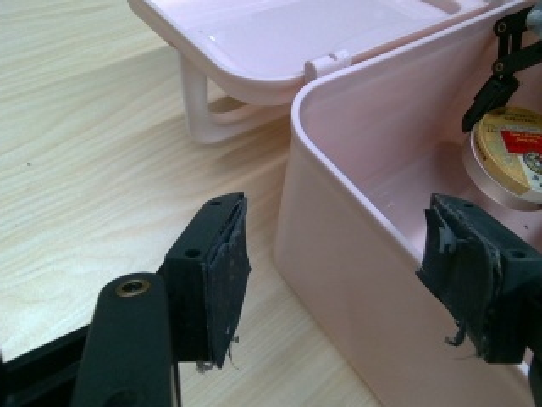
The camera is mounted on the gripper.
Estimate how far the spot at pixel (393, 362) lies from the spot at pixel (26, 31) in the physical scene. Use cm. 38.9 centimeters.
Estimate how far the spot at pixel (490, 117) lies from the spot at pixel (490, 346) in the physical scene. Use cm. 20.0 centimeters.
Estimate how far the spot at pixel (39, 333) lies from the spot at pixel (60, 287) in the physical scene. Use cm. 2.6 centimeters.
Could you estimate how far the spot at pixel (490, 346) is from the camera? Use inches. 2.8 inches.
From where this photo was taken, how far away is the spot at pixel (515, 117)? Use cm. 22.6 centimeters.
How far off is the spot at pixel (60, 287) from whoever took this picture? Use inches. 8.8 inches.
